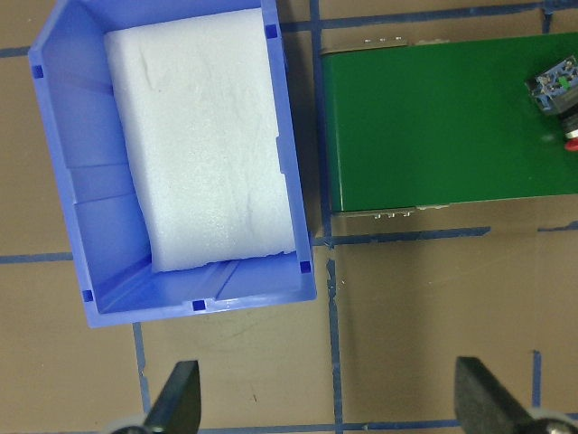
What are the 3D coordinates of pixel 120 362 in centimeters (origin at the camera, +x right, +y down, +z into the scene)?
(-21.3, 17.9, 52.1)

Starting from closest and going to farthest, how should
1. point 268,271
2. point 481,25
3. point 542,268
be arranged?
1. point 268,271
2. point 481,25
3. point 542,268

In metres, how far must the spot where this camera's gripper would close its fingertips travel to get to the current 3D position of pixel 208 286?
0.250

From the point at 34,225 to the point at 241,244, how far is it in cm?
25.6

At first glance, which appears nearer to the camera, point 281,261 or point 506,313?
point 281,261

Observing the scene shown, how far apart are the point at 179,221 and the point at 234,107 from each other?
13.5cm

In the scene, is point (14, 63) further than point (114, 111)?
Yes

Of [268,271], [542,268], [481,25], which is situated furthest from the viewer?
[542,268]

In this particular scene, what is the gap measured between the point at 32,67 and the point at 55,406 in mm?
423

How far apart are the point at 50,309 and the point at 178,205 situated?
8.82 inches

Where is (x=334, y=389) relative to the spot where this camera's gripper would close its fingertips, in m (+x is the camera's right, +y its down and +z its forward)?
(0.041, 0.152, 0.355)

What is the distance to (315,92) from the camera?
18.21 inches

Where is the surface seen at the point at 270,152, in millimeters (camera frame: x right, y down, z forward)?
(-22, -70, 442)

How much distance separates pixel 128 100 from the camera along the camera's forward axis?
1.445ft

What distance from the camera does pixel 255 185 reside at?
1.466 feet

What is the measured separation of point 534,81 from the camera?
0.385 meters

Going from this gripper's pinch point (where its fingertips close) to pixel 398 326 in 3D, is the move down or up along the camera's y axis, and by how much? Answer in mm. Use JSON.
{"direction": "down", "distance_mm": 72}

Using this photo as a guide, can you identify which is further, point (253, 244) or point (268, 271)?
point (253, 244)

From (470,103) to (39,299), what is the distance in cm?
53.3

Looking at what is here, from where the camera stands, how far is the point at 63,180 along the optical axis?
0.348 m

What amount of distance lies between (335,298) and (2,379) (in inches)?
17.21

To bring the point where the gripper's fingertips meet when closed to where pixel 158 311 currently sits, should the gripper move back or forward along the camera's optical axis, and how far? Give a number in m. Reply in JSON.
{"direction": "forward", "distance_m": 0.202}

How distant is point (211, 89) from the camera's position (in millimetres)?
435

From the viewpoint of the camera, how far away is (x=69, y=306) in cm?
51.2

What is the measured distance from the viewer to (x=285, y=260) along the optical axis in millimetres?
439

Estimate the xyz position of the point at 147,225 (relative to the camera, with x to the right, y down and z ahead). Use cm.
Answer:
(-15.7, 0.8, 45.8)

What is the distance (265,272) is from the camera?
41.4 centimetres
